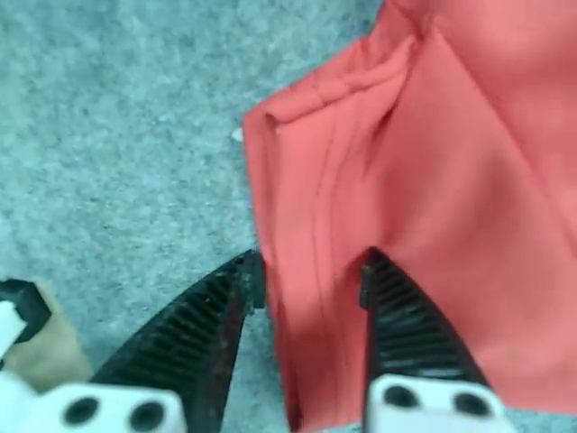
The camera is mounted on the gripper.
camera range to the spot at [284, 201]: 105 millimetres
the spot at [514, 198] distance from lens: 106 millimetres
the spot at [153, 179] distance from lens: 109 millimetres
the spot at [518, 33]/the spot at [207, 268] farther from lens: the spot at [207, 268]
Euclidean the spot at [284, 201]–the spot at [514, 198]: 59 millimetres
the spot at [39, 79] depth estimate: 97 millimetres
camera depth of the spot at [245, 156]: 108 millimetres
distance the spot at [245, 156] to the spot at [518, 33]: 72 millimetres
